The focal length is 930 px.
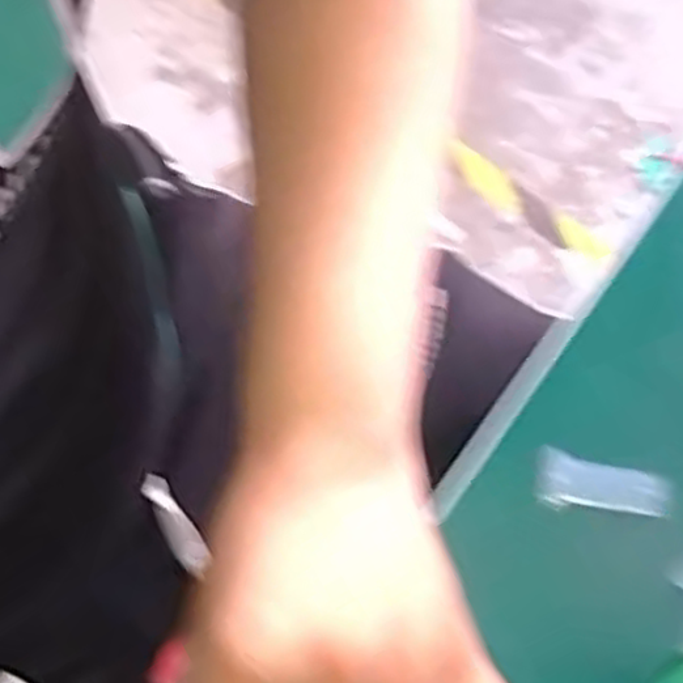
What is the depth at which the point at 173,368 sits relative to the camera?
1.569 feet

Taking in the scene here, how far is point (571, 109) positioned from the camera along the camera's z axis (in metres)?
1.297

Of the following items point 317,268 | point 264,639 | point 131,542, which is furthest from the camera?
point 131,542

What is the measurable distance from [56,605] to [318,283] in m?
0.217

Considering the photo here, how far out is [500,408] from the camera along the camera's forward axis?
380 millimetres

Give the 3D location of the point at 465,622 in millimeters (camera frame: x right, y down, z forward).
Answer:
(41, 94, 307)

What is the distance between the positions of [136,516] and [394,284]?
0.205 metres

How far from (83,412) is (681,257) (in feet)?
0.883

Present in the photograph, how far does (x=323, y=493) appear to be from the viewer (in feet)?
1.010

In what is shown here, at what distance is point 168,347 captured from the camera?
0.477 meters

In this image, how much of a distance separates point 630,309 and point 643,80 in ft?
3.297

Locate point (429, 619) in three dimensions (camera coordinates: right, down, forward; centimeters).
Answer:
(2.9, 9.1, 30.0)

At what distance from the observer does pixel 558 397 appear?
39.5 cm

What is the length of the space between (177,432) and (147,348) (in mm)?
47

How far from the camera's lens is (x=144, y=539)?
47.3 centimetres

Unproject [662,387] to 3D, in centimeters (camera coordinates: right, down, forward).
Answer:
(13.4, 1.9, 38.2)

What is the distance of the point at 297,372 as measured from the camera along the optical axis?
32.3 cm

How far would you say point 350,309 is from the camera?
12.95 inches

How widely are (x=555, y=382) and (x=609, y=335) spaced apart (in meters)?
0.030

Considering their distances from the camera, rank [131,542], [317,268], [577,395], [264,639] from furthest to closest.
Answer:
[131,542]
[577,395]
[317,268]
[264,639]

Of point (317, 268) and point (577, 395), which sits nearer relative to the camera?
point (317, 268)

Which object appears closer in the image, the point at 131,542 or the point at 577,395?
the point at 577,395
